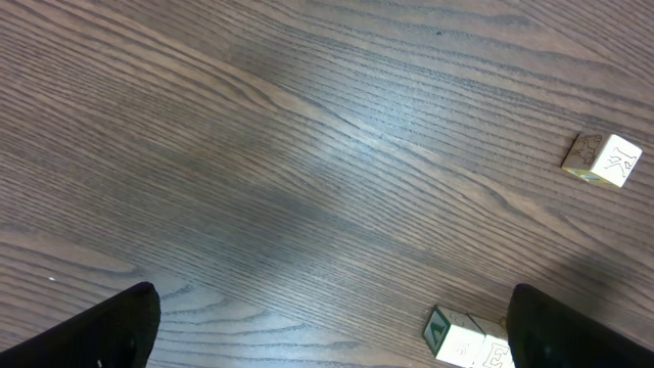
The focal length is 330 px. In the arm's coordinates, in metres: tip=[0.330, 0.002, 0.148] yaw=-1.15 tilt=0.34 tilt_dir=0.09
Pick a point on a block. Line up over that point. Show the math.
Block: pixel (603, 156)
Spot straight below the gripper: (303, 201)
Offset right in the image ≈ 0.212 m
Offset up in the image ≈ 0.036 m
Image right, in the arm's axes = (cos(yaw), sin(yaw)) = (cos(-1.15), sin(-1.15)) = (0.408, -0.913)
Image up, in the arm's axes = (-sin(yaw), cos(yaw)) = (0.913, 0.408)
Move = offset right × image right + offset up × image up = 0.212 × (0.408, -0.913) + 0.036 × (0.913, 0.408) = (0.119, -0.179) m
New position = tip + move = (0.330, 0.002) + (0.119, -0.179) = (0.449, -0.177) m
Distance to move = √(0.119² + (-0.179)²) = 0.215 m
Lined up already (within 0.02 m)? 0.215 ≥ 0.02, so no
